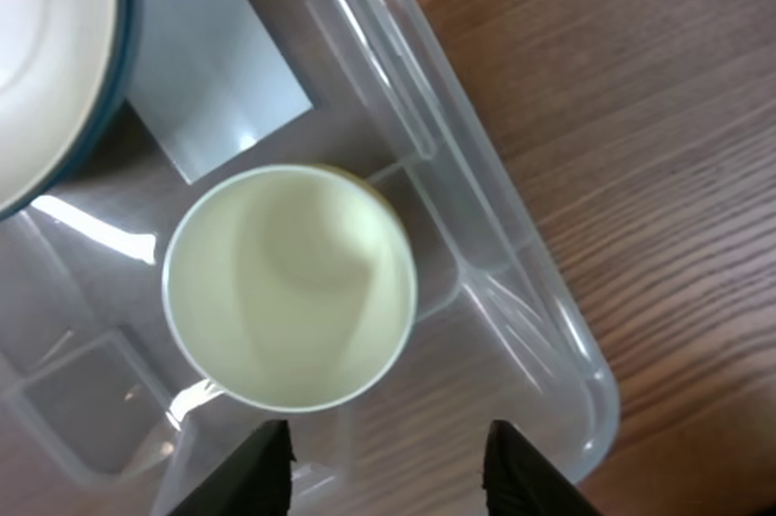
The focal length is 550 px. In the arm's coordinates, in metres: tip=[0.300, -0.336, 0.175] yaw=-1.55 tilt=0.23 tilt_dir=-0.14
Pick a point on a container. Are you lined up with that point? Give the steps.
Container: at (48, 427)
Going straight down, the gripper lands at: (378, 237)
Error right in the picture ≈ -0.179 m
Error up in the picture ≈ -0.106 m
Picture right, in the arm's axes = (cos(yaw), sin(yaw)) = (cos(-1.55), sin(-1.55)) = (0.021, -1.000)
Picture up, in the arm's axes = (-sin(yaw), cos(yaw)) = (1.000, 0.021)
Move = error right × picture right + error up × picture up = -0.179 × (0.021, -1.000) + (-0.106) × (1.000, 0.021) = (-0.110, 0.177) m
New position = tip + move = (0.300, -0.336) + (-0.110, 0.177) = (0.190, -0.159) m
Distance to move = √((-0.110)² + 0.177²) = 0.208 m
Lined up (within 0.02 m)? 0.208 ≥ 0.02, so no
